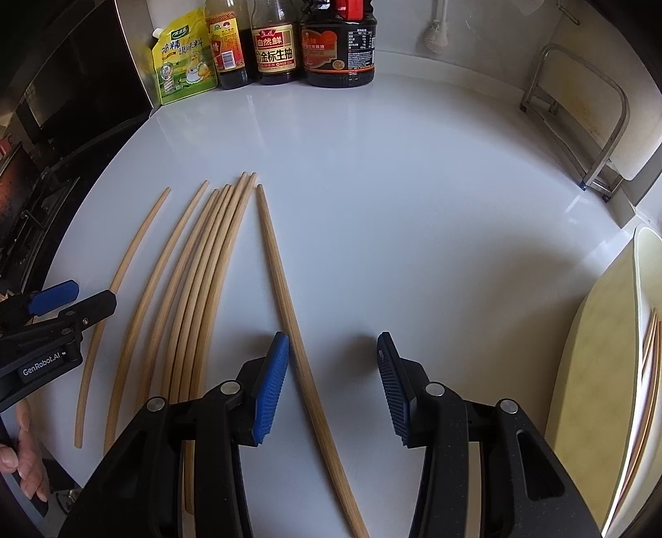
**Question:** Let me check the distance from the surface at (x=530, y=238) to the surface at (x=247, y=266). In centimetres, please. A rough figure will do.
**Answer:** Looks like 21 cm.

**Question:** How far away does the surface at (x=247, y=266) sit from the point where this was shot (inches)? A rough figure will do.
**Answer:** It's roughly 6 in from the lens.

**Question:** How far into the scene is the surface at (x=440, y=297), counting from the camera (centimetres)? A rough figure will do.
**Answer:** It's about 14 cm away.

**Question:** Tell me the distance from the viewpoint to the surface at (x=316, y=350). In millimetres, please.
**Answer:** Depth: 127 mm.

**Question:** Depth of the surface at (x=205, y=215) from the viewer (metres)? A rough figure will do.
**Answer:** 0.17 m.

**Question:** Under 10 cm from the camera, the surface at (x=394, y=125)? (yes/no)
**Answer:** No

